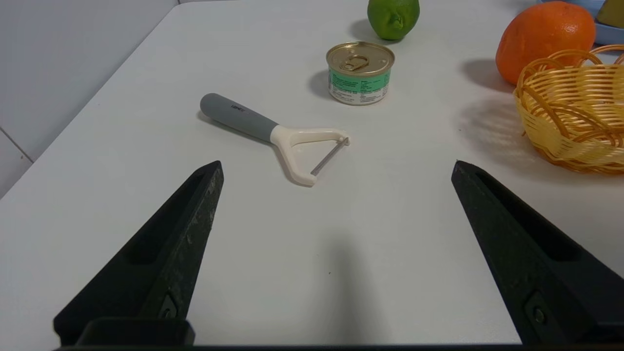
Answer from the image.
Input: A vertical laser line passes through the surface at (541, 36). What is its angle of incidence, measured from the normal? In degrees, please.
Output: Around 62 degrees
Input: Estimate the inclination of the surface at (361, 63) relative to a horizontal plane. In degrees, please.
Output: Around 7 degrees
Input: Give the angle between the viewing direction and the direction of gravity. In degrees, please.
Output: Around 44 degrees
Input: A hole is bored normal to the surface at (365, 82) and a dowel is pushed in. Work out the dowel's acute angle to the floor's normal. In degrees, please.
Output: Around 89 degrees
